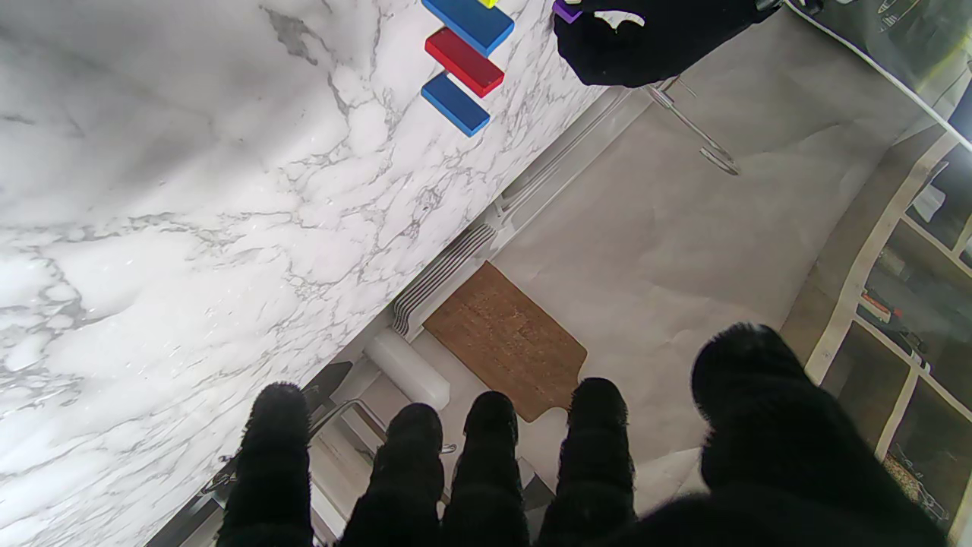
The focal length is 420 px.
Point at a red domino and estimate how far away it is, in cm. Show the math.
Pixel: (471, 67)
Edges: (431, 35), (494, 87)
Span in the image = √((494 − 431)² + (87 − 35)²) = 82 px
Real span ≈ 4.4 cm
Distance = focal length × real span / span in the image = 420 × 4.4 / 82 = 22.5 cm
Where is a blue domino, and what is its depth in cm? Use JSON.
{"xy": [443, 93], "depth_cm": 26.6}
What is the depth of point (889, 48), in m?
0.867
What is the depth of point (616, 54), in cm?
33.5
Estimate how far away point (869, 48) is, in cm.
86.6
